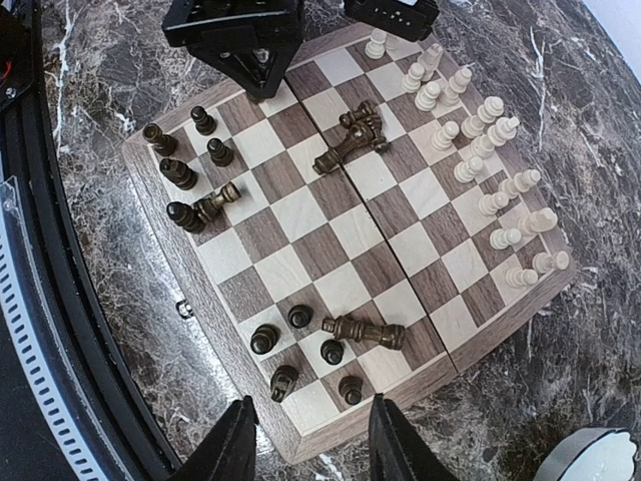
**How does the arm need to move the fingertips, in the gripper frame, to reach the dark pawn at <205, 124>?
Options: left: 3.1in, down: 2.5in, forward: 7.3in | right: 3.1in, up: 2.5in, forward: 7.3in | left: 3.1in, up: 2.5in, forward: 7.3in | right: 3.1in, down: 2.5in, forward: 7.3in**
left: 3.1in, up: 2.5in, forward: 7.3in

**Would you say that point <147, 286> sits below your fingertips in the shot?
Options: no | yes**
no

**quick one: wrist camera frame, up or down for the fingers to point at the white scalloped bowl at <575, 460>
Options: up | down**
down

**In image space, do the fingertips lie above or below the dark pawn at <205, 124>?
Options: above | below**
below

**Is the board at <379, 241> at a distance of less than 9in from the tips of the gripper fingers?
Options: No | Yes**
Yes

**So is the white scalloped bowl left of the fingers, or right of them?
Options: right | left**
right

